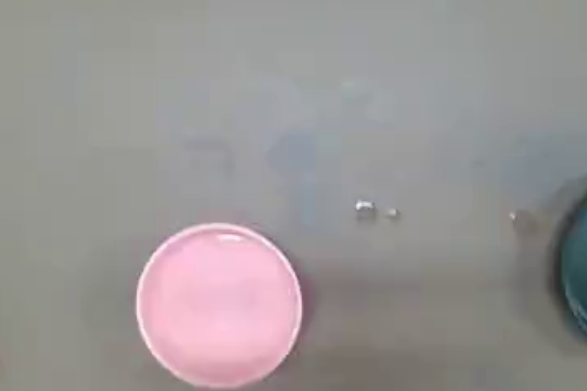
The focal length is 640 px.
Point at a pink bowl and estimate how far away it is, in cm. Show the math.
Location: (220, 294)
Endpoints: (137, 306), (302, 306)
Apparent size = 302 - 137 = 165 px
Actual size ~ 13.6 cm
Depth = focal length * actual size / apparent size = 640 * 13.6 / 165 = 52.8 cm
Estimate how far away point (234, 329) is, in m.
0.551
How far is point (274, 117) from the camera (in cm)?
54.3
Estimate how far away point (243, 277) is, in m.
0.546
